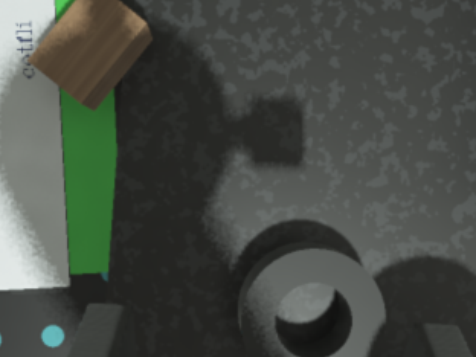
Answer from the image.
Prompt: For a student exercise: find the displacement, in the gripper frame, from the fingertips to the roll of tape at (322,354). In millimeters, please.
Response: 27 millimeters right, 74 millimeters down and 60 millimeters forward in the gripper frame.

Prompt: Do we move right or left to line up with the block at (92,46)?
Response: The answer is left.

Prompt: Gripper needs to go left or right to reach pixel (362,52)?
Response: The answer is right.

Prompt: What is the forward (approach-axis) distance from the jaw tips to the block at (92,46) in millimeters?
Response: I'd say 105 millimeters.

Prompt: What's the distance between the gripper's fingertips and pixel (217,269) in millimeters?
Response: 101 millimeters.

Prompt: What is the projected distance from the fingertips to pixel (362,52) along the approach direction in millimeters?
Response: Roughly 137 millimeters ahead of the tips.

